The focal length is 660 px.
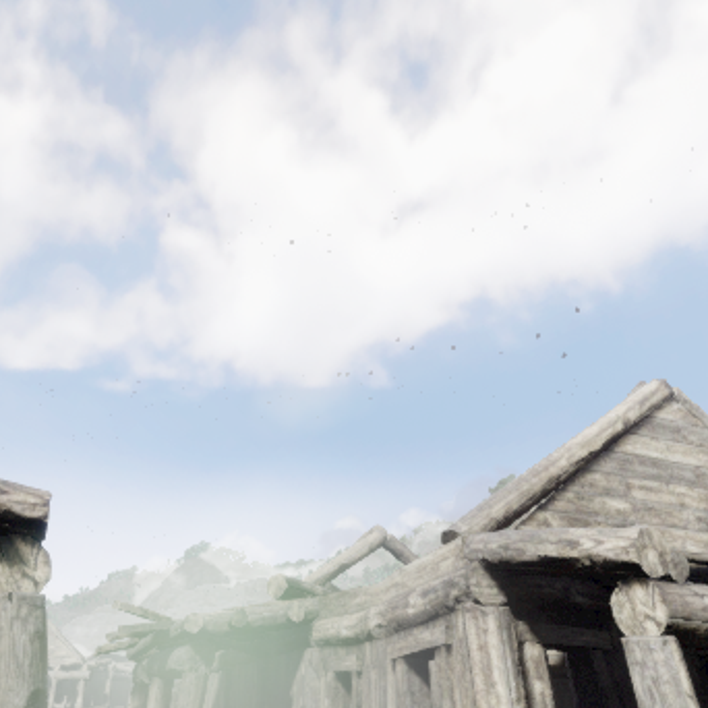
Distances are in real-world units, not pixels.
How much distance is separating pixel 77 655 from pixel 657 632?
46.1 metres

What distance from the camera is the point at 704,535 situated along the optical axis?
10164 mm

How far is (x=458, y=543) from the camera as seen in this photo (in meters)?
8.00

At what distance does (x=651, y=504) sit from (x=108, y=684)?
4133 cm

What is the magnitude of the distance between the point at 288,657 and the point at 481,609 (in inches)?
233

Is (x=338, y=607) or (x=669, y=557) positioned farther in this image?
(x=338, y=607)

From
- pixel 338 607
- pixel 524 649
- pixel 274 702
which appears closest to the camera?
pixel 524 649

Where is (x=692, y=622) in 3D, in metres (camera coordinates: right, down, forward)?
(2.82, 2.30, 5.65)

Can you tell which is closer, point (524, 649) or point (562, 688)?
point (524, 649)

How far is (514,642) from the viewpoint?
7029 millimetres

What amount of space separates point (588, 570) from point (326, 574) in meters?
11.5

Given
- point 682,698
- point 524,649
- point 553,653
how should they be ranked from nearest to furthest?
1. point 682,698
2. point 524,649
3. point 553,653

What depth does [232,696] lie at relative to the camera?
13809 mm

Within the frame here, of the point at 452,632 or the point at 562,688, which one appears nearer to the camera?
the point at 452,632

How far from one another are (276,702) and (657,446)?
7941 millimetres

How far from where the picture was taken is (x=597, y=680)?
757 cm

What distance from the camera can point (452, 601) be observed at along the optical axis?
7.64 m

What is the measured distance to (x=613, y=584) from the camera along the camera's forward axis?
24.7 ft

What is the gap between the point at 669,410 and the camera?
1110cm

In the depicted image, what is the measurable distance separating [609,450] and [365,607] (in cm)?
428

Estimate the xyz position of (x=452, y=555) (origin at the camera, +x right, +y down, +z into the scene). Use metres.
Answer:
(1.18, 2.53, 8.02)

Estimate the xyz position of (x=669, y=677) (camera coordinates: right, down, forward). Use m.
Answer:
(2.49, 2.61, 5.25)

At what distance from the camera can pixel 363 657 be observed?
9375 millimetres
